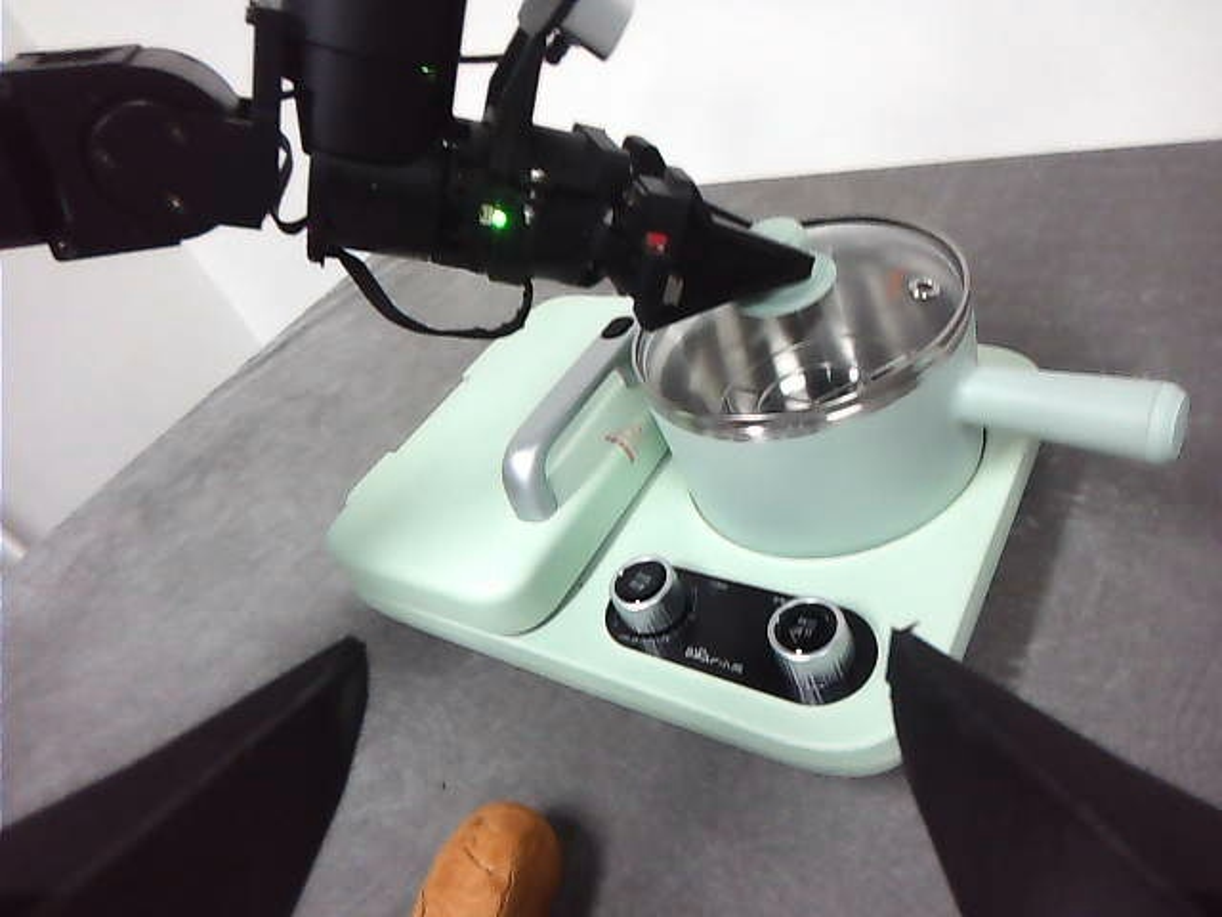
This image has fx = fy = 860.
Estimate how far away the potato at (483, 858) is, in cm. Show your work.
Real size ≈ 5.6 cm
Endpoints: (434, 858), (562, 858)
Size in pixels = 562 - 434 = 128 px
Depth = focal length × real size / size in pixels = 860 × 5.6 / 128 = 37.6 cm
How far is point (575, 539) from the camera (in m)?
0.445
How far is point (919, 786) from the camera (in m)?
0.111
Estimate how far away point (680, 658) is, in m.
0.392
